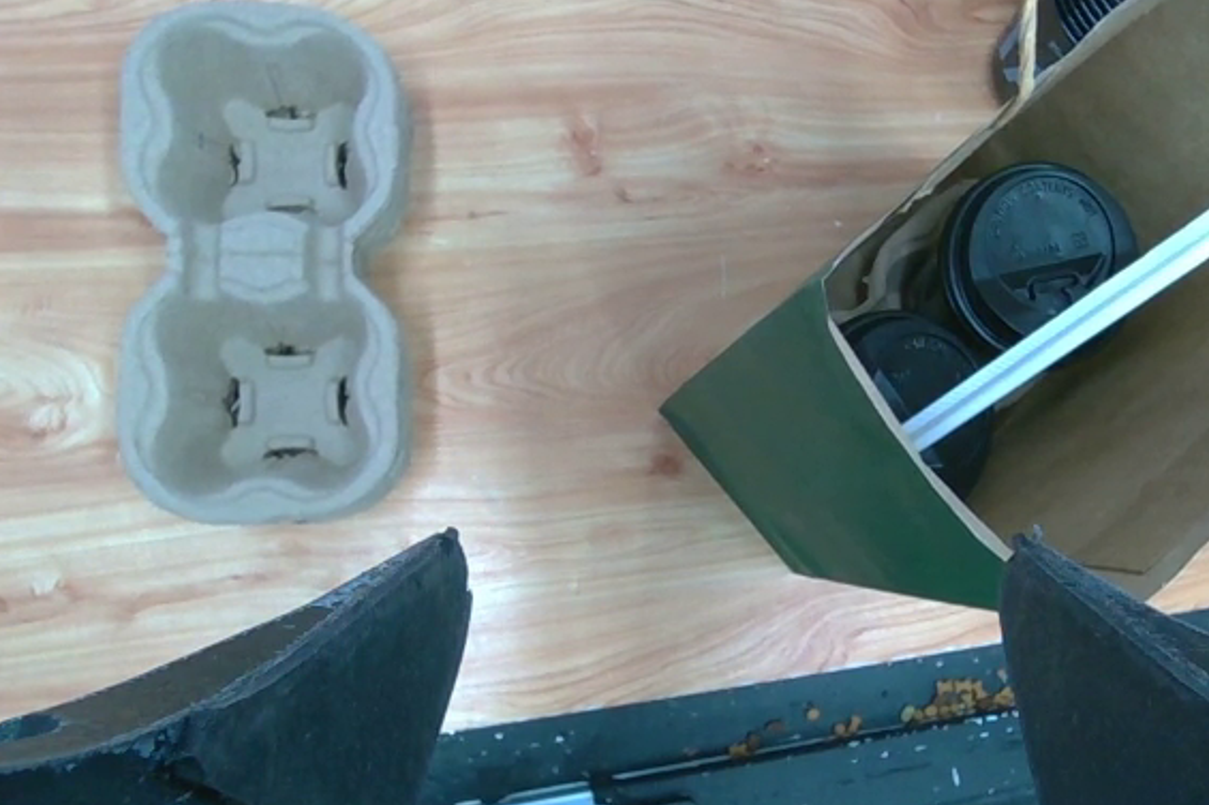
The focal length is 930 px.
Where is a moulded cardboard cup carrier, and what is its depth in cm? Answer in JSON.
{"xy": [262, 97], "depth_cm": 40.7}
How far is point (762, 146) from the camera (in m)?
0.50
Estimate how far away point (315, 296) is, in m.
0.38
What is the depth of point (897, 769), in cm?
48.4
